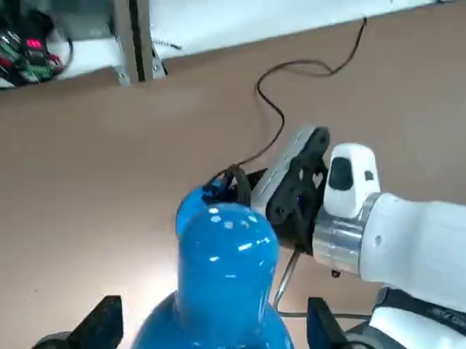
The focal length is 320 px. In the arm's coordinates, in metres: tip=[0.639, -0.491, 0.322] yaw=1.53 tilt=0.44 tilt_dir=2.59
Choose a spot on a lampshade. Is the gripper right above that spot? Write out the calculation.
Lampshade: at (219, 325)
Going straight down, the gripper lands at: (216, 301)
Gap right in the image ≈ -0.004 m
Gap up in the image ≈ -0.006 m
Image right, in the arm's axes = (cos(yaw), sin(yaw)) = (cos(1.53), sin(1.53)) = (0.041, 0.999)
Image up, in the arm's axes = (-sin(yaw), cos(yaw)) = (-0.999, 0.041)
Move = gap right × image right + gap up × image up = -0.004 × (0.041, 0.999) + (-0.006) × (-0.999, 0.041) = (0.006, -0.004) m
Goal = tip + move = (0.639, -0.491) + (0.006, -0.004) = (0.645, -0.495) m
Length of the move = √(0.006² + (-0.004)²) = 0.007 m
Lined up (within 0.02 m)? 0.007 < 0.02, so yes
